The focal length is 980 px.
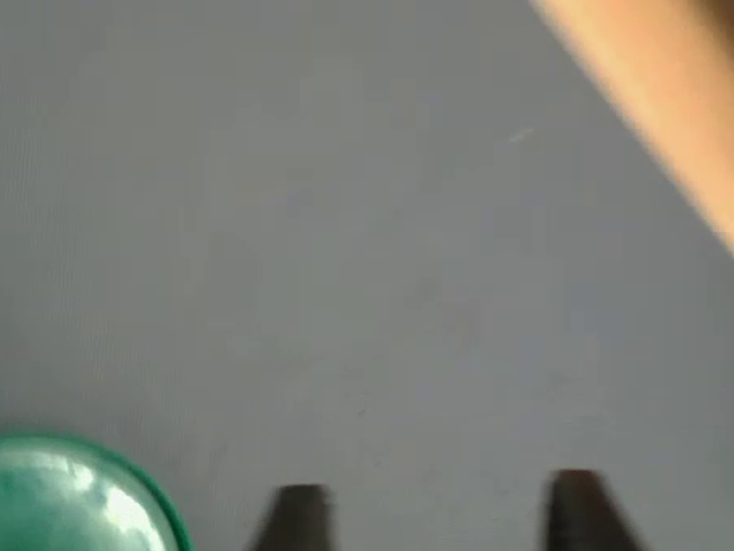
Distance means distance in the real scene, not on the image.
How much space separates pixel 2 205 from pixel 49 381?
1.79 inches

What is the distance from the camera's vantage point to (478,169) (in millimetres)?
296

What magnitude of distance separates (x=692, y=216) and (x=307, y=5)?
145mm

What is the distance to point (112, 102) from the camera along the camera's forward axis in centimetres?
25.8

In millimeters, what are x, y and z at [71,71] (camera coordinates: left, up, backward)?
(75, 52, -255)

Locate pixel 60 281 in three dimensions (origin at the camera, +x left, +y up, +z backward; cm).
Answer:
(7.8, -0.1, -25.2)

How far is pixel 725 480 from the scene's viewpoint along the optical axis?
0.32 meters

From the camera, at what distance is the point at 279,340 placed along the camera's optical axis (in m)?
0.27

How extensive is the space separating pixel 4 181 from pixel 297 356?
0.09 metres

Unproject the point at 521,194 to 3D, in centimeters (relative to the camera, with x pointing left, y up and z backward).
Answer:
(-4.8, 2.5, -30.1)

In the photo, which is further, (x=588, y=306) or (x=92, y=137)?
(x=588, y=306)

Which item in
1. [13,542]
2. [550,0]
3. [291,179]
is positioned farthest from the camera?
[550,0]

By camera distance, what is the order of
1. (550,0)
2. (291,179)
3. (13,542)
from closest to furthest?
(13,542)
(291,179)
(550,0)

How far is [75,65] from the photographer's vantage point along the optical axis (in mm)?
255

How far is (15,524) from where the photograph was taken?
0.795 feet

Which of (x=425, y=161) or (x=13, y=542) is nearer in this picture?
(x=13, y=542)

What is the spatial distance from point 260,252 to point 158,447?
0.192 ft

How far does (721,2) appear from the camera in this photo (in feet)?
1.09

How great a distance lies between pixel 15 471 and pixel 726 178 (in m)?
0.24

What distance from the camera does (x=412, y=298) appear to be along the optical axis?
0.940 ft

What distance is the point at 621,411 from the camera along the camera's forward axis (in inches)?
12.24

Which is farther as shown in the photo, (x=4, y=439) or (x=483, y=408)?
(x=483, y=408)

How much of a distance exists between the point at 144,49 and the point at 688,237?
0.597 ft
